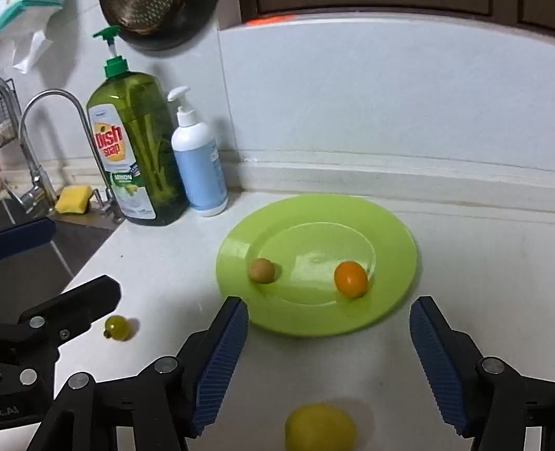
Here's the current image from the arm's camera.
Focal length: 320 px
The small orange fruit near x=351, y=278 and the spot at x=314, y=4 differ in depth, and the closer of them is the small orange fruit near x=351, y=278.
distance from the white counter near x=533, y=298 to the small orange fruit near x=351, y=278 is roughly 20.8 cm
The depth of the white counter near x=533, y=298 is 25.8 cm.
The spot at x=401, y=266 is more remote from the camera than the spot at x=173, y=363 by 23.3 cm.
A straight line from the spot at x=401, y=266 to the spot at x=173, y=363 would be 28.1 cm long.
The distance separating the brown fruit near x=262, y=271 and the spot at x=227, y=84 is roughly 27.1 cm.
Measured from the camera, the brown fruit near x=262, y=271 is 33.2 cm away.
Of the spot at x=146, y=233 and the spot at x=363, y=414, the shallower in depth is the spot at x=363, y=414.
